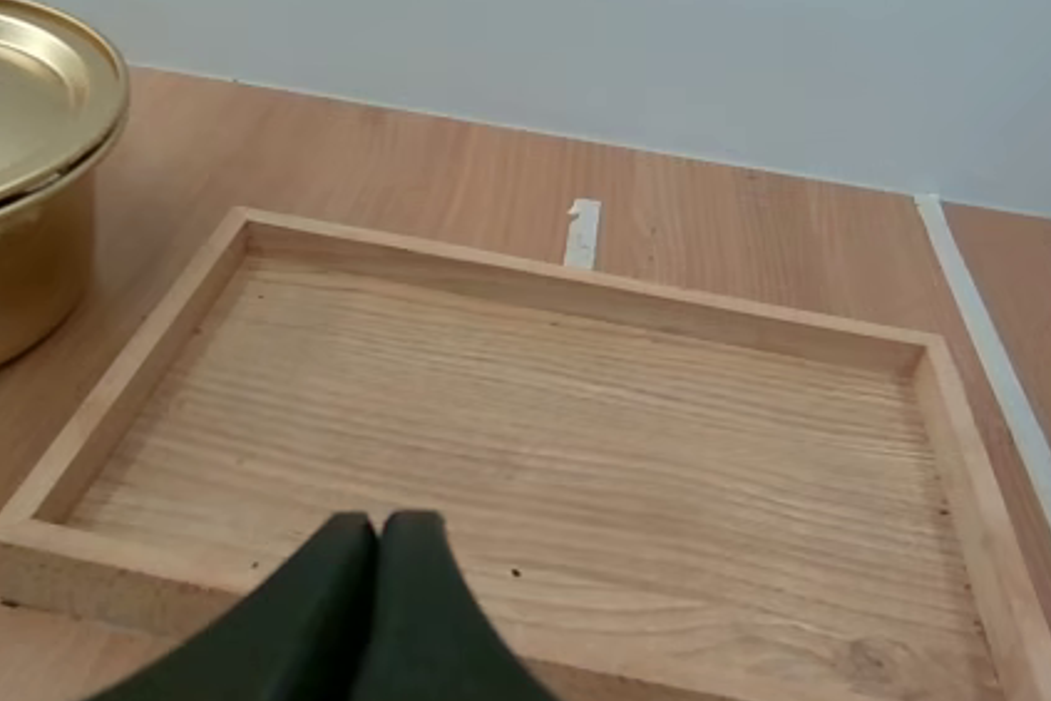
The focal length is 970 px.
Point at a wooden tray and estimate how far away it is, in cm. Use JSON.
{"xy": [540, 433], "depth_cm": 30.0}
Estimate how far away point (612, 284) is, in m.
0.342
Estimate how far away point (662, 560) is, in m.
0.265
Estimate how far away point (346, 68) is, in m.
0.482
